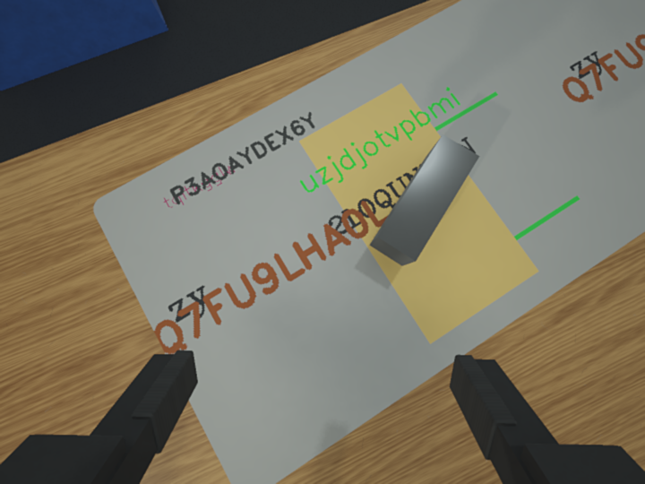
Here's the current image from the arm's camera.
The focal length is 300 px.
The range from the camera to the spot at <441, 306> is 23.3 centimetres.
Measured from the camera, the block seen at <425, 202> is 21.1 centimetres away.
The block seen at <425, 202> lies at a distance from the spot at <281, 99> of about 15.2 centimetres.
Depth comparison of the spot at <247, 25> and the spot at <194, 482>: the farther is the spot at <247, 25>.
